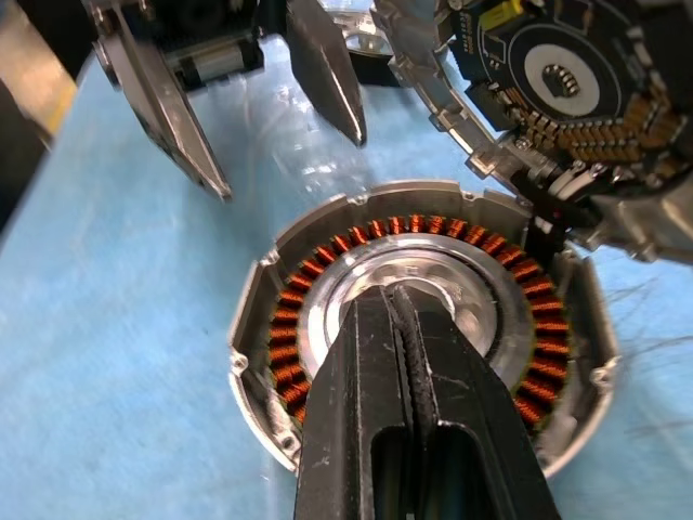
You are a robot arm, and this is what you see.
[INFO] estimated depth of the spot at (453, 198) (cm): 13
[INFO] the spot at (296, 197) or the spot at (274, 130) nearer camera: spot at (296, 197)
[INFO] depth excess of the spot at (132, 41) over the spot at (668, 395) (cm): 3
[INFO] distance the spot at (274, 130) to the spot at (512, 297) (cm): 16
[INFO] the spot at (512, 297) z-depth (cm): 11
[INFO] the spot at (429, 282) z distance from camera (cm): 11
[INFO] straight-line distance the spot at (453, 198) to the spot at (296, 197) (cm): 8
